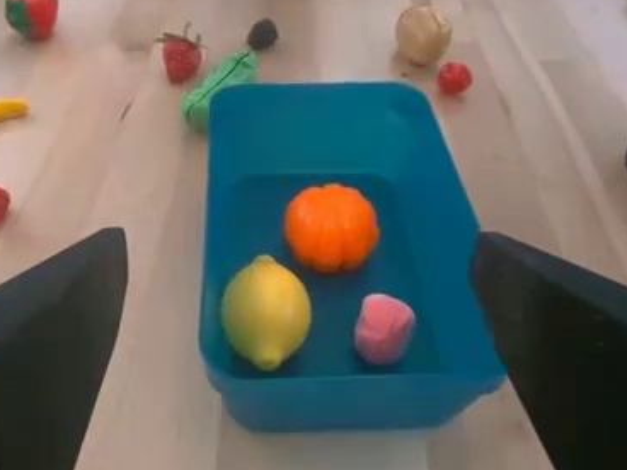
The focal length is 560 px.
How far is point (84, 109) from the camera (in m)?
0.429
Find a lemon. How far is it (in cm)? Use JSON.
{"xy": [266, 298], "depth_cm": 25.7}
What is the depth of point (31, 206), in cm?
35.6
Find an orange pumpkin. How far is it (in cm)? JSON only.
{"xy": [329, 229], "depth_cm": 29.7}
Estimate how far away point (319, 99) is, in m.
0.341
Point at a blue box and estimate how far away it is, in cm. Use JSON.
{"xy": [348, 131], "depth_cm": 35.4}
